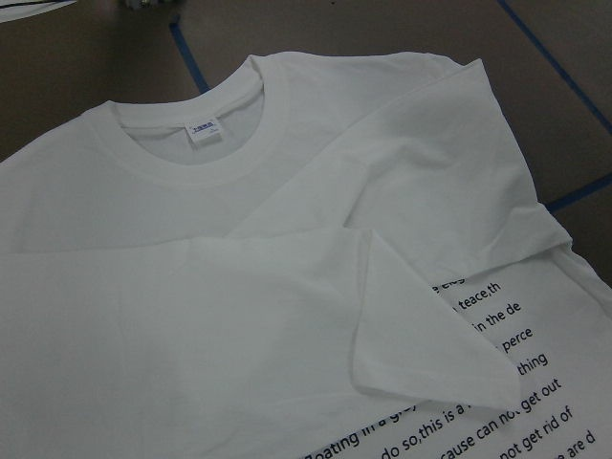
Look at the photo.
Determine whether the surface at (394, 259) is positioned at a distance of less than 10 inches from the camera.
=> No.
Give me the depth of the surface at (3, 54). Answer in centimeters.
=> It's 42.5 centimeters away.
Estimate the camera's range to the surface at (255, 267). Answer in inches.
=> Looks like 14.1 inches.
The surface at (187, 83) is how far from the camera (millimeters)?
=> 442 millimeters, roughly.
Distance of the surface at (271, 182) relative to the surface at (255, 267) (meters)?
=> Around 0.090 meters.
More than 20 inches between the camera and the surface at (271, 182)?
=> No.
